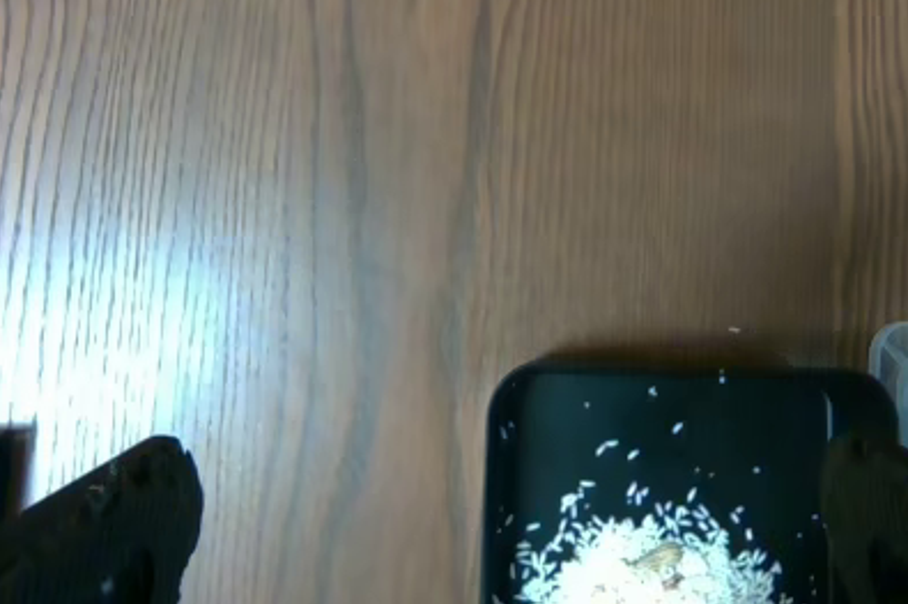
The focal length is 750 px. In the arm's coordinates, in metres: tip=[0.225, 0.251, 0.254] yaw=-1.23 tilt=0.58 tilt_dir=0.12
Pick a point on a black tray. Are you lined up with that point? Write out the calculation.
Black tray: at (762, 419)
Where the gripper would land: (423, 341)
Offset right in the picture ≈ 0.168 m
Offset up in the picture ≈ -0.037 m
Picture right, in the arm's axes = (cos(yaw), sin(yaw)) = (cos(-1.23), sin(-1.23)) = (0.334, -0.942)
Picture up, in the arm's axes = (-sin(yaw), cos(yaw)) = (0.942, 0.334)
Move = offset right · picture right + offset up · picture up = 0.168 · (0.334, -0.942) + (-0.037) · (0.942, 0.334) = (0.021, -0.171) m
Goal = tip + move = (0.225, 0.251) + (0.021, -0.171) = (0.246, 0.080) m
Distance to move = √(0.021² + (-0.171)²) = 0.172 m
Lined up (within 0.02 m)? 0.172 ≥ 0.02, so no
